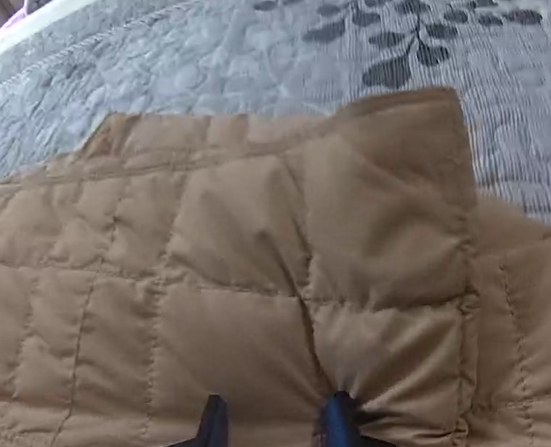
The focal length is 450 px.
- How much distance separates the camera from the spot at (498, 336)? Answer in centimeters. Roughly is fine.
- about 10 centimeters
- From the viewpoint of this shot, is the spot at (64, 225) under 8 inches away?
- yes
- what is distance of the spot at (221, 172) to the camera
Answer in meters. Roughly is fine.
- about 0.15 meters
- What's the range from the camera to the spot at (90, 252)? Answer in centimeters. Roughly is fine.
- about 15 centimeters
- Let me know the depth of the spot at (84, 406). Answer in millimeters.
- about 112 millimeters
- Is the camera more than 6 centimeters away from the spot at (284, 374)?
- yes
